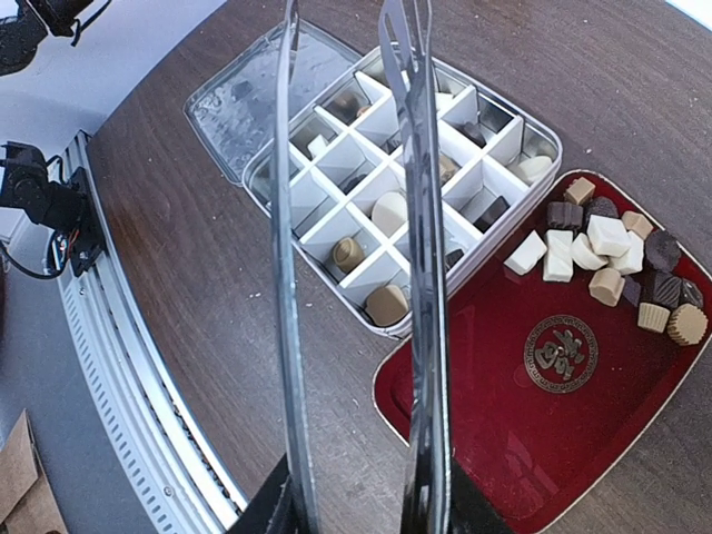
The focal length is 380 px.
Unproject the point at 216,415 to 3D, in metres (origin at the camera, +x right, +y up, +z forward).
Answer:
(-0.129, -0.134, 0.301)

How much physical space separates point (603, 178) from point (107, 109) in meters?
0.710

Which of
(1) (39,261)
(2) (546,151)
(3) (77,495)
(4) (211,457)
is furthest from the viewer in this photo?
(1) (39,261)

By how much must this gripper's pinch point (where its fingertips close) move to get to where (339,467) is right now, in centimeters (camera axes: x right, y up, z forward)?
(-1.8, -10.0, 16.7)

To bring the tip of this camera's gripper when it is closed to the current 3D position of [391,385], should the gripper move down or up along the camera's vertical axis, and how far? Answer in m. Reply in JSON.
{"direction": "down", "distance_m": 0.032}

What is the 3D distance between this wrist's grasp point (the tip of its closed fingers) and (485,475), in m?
0.184

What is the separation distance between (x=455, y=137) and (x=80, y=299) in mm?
477

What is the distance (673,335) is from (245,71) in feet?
1.682

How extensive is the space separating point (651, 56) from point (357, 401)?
17.30 inches

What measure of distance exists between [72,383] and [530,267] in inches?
20.49

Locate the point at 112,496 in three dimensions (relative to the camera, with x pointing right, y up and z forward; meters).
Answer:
(-0.281, -0.263, 0.305)

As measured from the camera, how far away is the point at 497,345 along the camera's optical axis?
249 mm

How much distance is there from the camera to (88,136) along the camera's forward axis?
52.7 centimetres

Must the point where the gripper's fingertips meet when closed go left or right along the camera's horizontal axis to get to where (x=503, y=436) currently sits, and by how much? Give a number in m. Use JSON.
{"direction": "right", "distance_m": 0.097}

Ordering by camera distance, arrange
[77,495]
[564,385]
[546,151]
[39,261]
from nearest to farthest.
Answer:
[564,385] → [546,151] → [77,495] → [39,261]

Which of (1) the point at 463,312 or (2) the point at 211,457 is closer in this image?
(1) the point at 463,312

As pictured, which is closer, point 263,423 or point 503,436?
point 503,436

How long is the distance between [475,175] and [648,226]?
0.135m

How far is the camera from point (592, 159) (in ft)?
0.867

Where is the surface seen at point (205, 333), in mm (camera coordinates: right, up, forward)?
(-145, -64, 327)

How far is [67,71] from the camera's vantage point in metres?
0.416

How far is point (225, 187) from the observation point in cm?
36.7

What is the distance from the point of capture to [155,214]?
1.286 feet

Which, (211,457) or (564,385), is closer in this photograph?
(564,385)

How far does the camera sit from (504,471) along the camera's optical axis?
0.223 meters

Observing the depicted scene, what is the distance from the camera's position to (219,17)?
0.488 m

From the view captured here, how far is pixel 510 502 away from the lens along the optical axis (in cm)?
21.5
